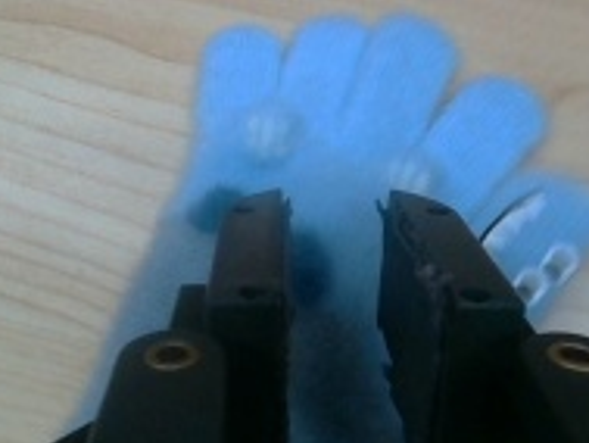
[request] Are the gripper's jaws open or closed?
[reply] The gripper is open, with a gap between its two jaws.
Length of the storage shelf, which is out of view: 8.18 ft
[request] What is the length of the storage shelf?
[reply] The storage shelf is 8.18 ft long.
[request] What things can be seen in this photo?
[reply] A blue glove, black gripper jaws, a wood-grain surface
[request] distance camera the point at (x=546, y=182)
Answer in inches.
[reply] Approximately 5.5 inches.
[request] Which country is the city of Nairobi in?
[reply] Nairobi is in Kenya.
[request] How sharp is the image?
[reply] The image is rather blurry and low in detail.
